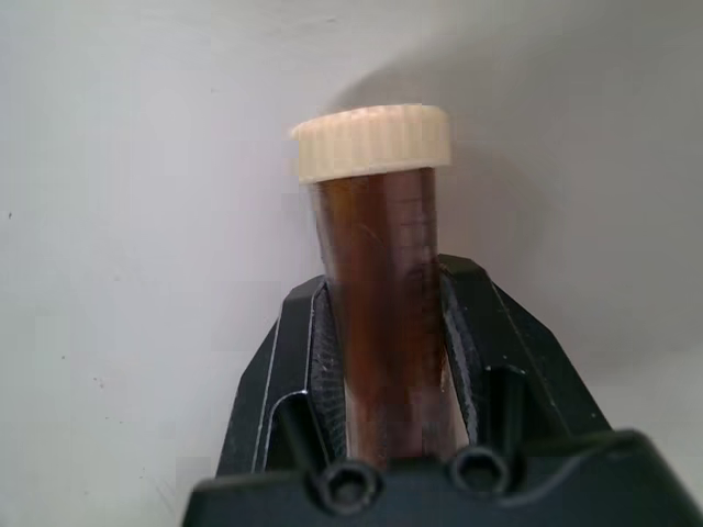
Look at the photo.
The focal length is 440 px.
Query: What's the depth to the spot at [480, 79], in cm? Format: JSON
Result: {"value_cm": 9.5}
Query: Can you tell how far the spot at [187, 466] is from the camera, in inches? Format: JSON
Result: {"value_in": 5.1}
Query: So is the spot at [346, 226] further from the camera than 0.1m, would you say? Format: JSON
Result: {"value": false}
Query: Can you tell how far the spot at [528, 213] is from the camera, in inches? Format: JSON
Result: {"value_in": 3.8}
